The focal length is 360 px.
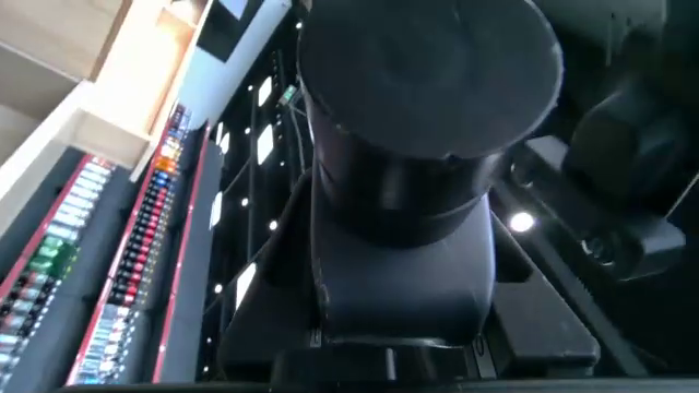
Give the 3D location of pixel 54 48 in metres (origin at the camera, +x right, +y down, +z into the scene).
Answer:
(-0.635, -0.318, 0.775)

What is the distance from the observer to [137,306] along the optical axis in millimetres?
2985

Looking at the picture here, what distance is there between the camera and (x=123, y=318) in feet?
9.419

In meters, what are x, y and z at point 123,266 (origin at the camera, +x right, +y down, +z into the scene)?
(-1.902, 0.616, 3.046)

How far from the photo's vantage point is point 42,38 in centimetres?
75.8

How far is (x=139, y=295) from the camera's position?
9.957 ft

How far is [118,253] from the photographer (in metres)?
3.041

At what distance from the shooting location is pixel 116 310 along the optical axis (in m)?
2.855

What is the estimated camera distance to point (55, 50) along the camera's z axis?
77.8cm

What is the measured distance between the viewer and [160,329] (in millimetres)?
3008

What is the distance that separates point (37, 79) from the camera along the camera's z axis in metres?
0.782
